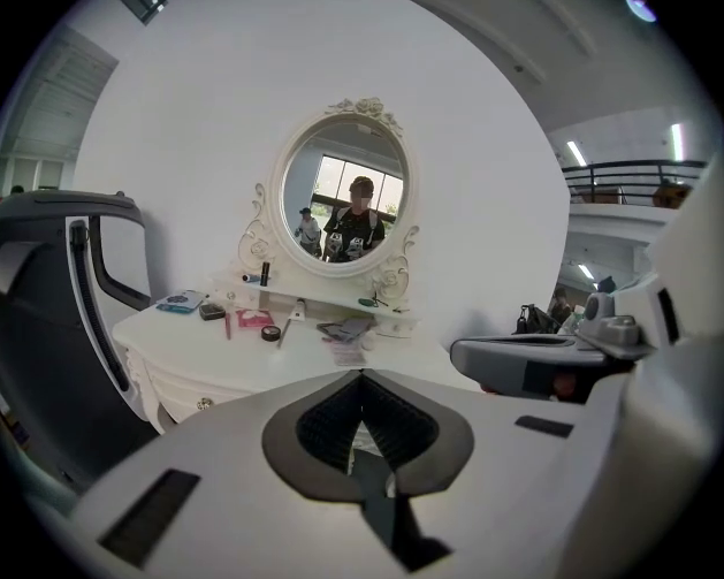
- Give me the direct distance from the spot at (334, 250) to the spot at (274, 307). Report lengths in inches.
- 11.7 inches
- Give me the direct distance from the spot at (502, 370) to the spot at (322, 396). Report lengths in inches.
- 4.1 inches
- Give me the direct distance from the spot at (287, 371) to the spot at (367, 151). Report lengths in inches.
- 29.5 inches
- Please compare the spot at (334, 250) and the spot at (474, 358) and say which is nearer to the camera.
- the spot at (474, 358)
